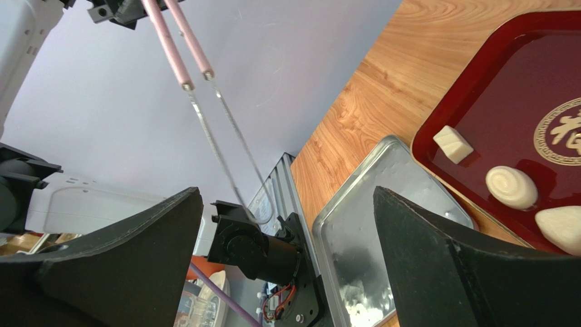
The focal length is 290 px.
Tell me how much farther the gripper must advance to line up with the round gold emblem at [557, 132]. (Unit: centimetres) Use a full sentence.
The remaining forward travel before the fingers are even with the round gold emblem at [557, 132] is 7.5 centimetres.

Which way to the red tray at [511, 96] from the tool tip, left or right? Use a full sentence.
Relative to my fingers, the red tray at [511, 96] is on my right.

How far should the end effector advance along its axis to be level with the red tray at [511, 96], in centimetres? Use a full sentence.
Counting only the direction the gripper points, the red tray at [511, 96] is ahead of the jaw tips by 13.1 centimetres.

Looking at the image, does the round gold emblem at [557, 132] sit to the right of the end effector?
yep

